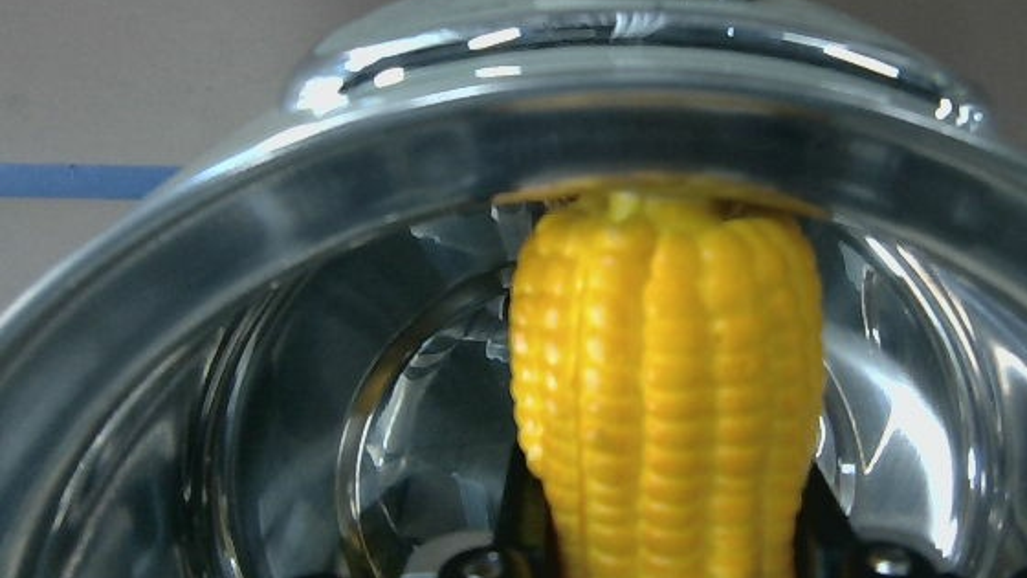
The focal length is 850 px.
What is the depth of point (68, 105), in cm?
24.0
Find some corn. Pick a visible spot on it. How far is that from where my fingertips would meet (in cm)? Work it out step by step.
Where the fingertips would meet: pixel (657, 489), depth ≈ 16.0 cm
Corn: pixel (666, 320), depth ≈ 12.0 cm
Ahead = object depth − fingertip depth = 12.0 − 16.0 = -4.0 cm
Right of the fingertips ≈ -0.2 cm
Down from the fingertips ≈ -3.9 cm
Distance = √(ahead² + right² + down²) = √((-4.0)² + (-0.2)² + (-3.9)²) = 5.6 cm
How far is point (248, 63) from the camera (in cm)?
23.8
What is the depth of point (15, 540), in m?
0.13
